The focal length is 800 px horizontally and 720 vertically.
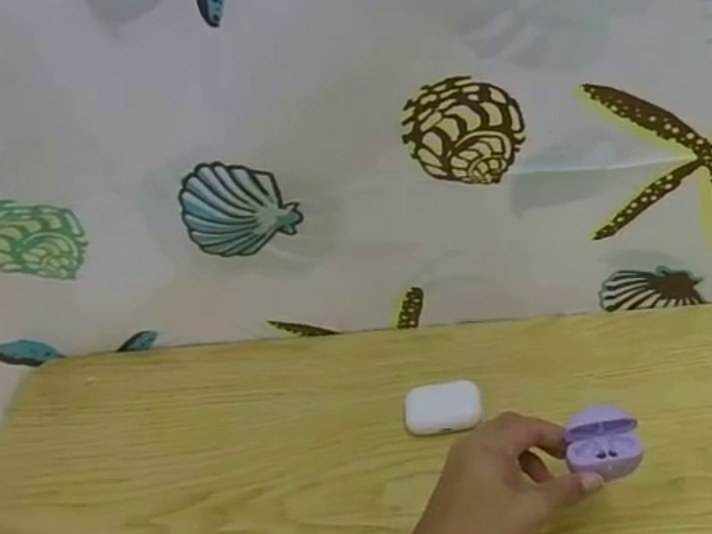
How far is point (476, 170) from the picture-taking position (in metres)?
0.56

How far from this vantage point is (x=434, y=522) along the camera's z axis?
17.66 inches

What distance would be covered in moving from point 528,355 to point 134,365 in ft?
1.11

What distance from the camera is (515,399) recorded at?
630 mm

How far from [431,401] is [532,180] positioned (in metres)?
0.21

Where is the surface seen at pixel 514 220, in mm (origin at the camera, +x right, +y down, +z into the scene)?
(118, -39, 596)

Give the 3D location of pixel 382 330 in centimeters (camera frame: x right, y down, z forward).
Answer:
(2.5, 6.2, 72.1)

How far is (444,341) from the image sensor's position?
2.293 feet

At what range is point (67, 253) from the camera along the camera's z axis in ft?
2.25

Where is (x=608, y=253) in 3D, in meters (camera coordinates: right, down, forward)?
(0.199, -0.012, 0.614)

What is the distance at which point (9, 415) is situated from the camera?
75.2cm

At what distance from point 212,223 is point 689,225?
0.35 meters

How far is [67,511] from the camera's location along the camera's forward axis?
0.66 metres

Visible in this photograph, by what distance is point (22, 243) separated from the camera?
2.238 ft

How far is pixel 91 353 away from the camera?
2.535 feet
